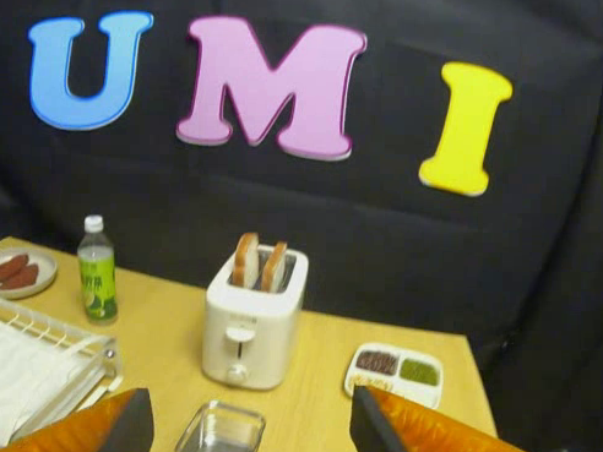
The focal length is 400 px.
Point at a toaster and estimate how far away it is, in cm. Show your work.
Location: (250, 316)
Endpoints: (207, 307), (296, 324)
Span in the image = √((296 - 207)² + (324 - 307)²) = 91 px
Real span ≈ 11.6 cm
Distance = focal length × real span / span in the image = 400 × 11.6 / 91 = 51.0 cm
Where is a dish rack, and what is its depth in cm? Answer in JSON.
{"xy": [5, 368], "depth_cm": 46.6}
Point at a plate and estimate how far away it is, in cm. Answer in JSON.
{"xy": [5, 255], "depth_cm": 79.9}
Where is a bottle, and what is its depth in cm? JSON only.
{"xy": [97, 255], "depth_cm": 60.2}
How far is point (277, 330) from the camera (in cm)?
49.3
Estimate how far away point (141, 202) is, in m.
0.88
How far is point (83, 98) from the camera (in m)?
0.80
